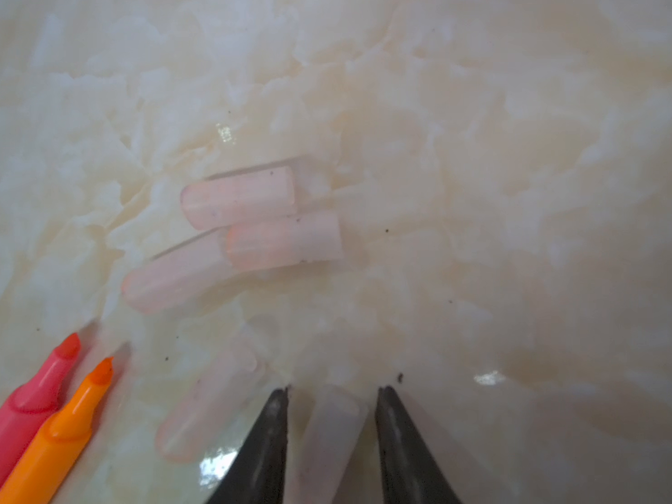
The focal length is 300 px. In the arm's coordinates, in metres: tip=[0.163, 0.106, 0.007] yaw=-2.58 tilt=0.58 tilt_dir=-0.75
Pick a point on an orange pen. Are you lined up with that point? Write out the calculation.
Orange pen: pixel (42, 468)
Spot straight below the gripper: (331, 399)
Gap right in the picture ≈ -0.093 m
Gap up in the picture ≈ -0.020 m
Picture right, in the arm's axes = (cos(yaw), sin(yaw)) = (cos(-2.58), sin(-2.58)) = (-0.846, -0.533)
Picture up, in the arm's axes = (-sin(yaw), cos(yaw)) = (0.533, -0.846)
Move = gap right × picture right + gap up × picture up = -0.093 × (-0.846, -0.533) + (-0.020) × (0.533, -0.846) = (0.068, 0.066) m
Target = tip + move = (0.163, 0.106) + (0.068, 0.066) = (0.231, 0.172) m
Length of the move = √(0.068² + 0.066²) = 0.095 m
Lined up (within 0.02 m)? 0.095 ≥ 0.02, so no
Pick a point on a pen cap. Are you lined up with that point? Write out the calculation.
Pen cap: pixel (308, 229)
Spot straight below the gripper: (331, 399)
Gap right in the picture ≈ -0.005 m
Gap up in the picture ≈ 0.052 m
Picture right, in the arm's axes = (cos(yaw), sin(yaw)) = (cos(-2.58), sin(-2.58)) = (-0.846, -0.533)
Picture up, in the arm's axes = (-sin(yaw), cos(yaw)) = (0.533, -0.846)
Move = gap right × picture right + gap up × picture up = -0.005 × (-0.846, -0.533) + 0.052 × (0.533, -0.846) = (0.032, -0.041) m
Target = tip + move = (0.163, 0.106) + (0.032, -0.041) = (0.195, 0.065) m
Length of the move = √(0.032² + (-0.041)²) = 0.052 m
Lined up (within 0.02 m)? 0.052 ≥ 0.02, so no
